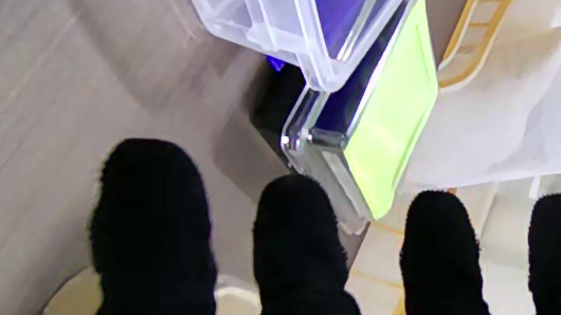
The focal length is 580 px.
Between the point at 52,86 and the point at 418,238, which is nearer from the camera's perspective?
the point at 418,238

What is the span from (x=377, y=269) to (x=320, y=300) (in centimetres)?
47.7

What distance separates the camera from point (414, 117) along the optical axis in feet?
1.428

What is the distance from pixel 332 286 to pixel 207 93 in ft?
0.749

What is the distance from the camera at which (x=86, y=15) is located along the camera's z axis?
9.26 inches

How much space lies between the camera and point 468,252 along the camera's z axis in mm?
107

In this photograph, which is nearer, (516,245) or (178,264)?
(178,264)

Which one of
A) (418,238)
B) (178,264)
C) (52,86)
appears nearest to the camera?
(178,264)

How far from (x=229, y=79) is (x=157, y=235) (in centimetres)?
24.2

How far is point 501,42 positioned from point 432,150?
6.30 inches

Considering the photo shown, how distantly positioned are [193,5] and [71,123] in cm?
7.9

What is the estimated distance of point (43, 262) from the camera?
251 millimetres

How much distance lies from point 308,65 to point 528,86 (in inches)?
15.98

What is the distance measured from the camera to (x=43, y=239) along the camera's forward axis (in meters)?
0.248

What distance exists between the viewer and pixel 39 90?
0.749 feet

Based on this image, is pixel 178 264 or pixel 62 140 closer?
pixel 178 264

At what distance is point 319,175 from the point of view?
14.22 inches

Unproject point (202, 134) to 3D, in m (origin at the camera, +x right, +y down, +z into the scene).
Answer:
(-0.037, -0.011, 0.316)

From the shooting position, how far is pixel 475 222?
533 mm

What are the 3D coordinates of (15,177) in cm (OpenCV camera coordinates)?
(-8.8, 0.7, 23.0)

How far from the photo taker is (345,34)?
0.300 meters

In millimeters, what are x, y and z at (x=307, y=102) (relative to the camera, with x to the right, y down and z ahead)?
(17, -31, 334)

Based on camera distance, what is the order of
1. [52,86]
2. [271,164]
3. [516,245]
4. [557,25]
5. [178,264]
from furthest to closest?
1. [557,25]
2. [516,245]
3. [271,164]
4. [52,86]
5. [178,264]
